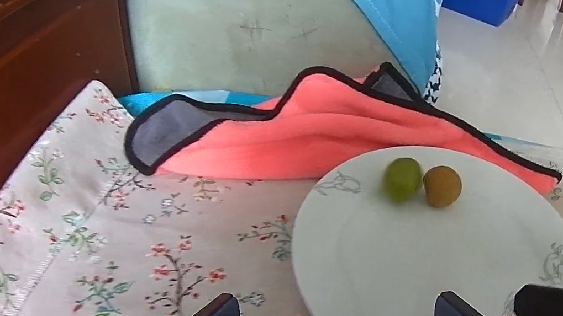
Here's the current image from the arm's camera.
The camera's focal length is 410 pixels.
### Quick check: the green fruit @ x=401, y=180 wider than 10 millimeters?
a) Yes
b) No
a

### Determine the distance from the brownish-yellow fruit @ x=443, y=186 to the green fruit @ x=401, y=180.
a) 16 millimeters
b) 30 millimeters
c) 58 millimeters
b

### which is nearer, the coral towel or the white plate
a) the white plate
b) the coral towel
a

